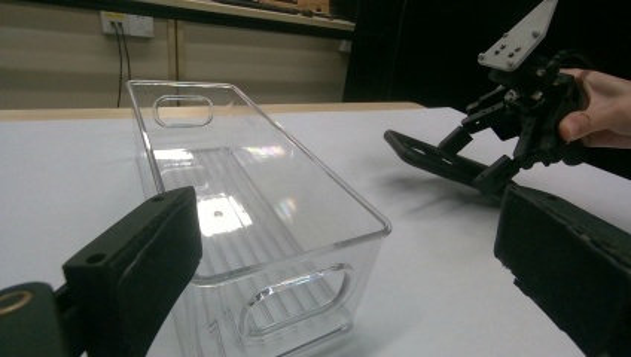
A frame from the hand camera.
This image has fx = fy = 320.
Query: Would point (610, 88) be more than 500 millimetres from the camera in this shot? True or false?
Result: false
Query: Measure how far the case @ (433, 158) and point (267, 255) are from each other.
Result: ~185 millimetres
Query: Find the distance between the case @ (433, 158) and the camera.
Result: ~314 millimetres
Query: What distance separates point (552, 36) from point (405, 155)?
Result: ~977 millimetres
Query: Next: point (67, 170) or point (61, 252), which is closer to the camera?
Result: point (61, 252)
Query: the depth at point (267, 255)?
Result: ~234 millimetres
